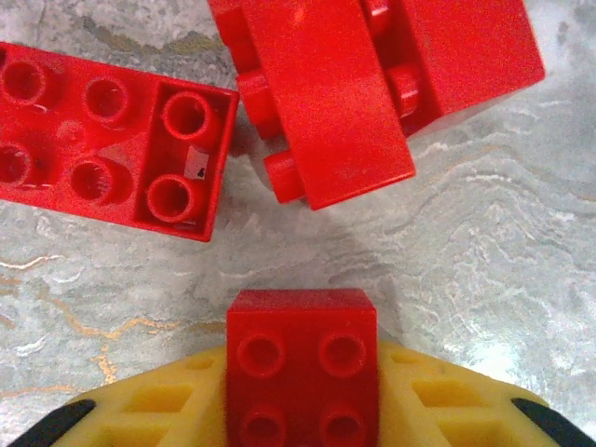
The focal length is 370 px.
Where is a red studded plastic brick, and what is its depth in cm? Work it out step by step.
Position in the image: (116, 144)
Edge pixels: (89, 216), (121, 68)
Size in the image = √((121 − 89)² + (216 − 68)²) = 151 px
True size ≈ 3.1 cm
Distance = focal length × true size ÷ size in the image = 370 × 3.1 ÷ 151 = 7.6 cm
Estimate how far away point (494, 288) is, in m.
0.094
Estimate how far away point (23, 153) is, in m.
0.071
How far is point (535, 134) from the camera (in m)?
0.092
